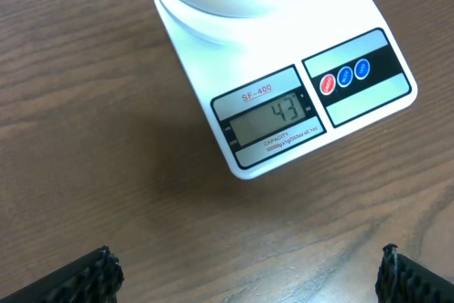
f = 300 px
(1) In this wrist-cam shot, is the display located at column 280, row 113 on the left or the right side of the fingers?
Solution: right
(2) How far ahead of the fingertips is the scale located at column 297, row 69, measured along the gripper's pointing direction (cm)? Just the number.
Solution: 15.4
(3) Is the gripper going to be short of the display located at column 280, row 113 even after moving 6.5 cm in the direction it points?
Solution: Yes.
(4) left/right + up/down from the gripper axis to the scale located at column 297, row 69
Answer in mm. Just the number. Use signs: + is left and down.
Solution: -33, -40
